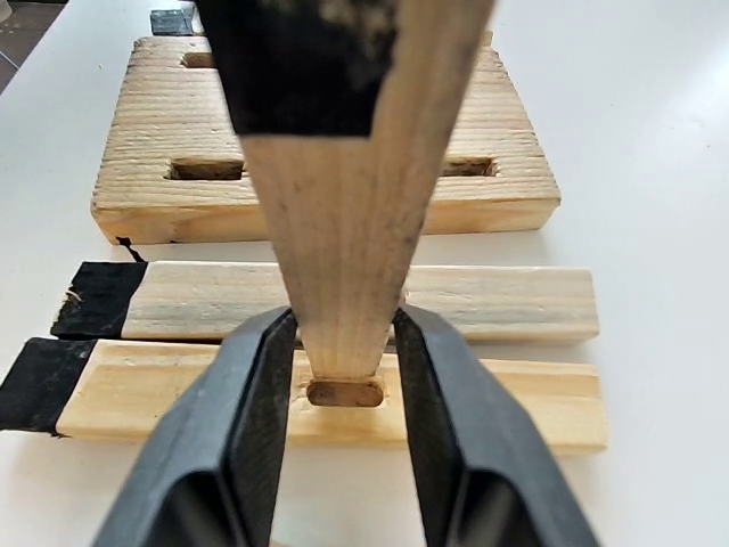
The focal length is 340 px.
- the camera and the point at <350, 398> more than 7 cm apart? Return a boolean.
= true
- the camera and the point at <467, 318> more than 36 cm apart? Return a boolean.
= false
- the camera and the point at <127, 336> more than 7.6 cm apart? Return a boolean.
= true
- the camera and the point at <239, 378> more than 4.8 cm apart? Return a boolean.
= true
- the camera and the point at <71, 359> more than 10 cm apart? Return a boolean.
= true
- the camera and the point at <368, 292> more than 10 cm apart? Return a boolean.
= false
